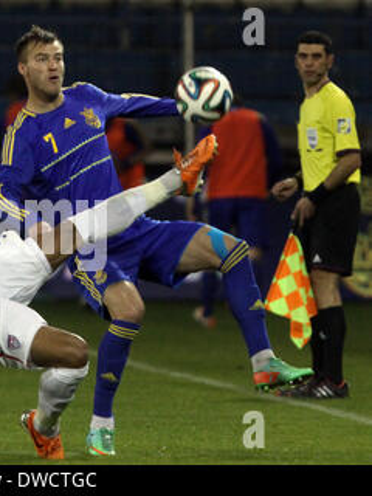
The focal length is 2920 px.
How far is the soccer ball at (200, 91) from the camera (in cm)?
1314.8
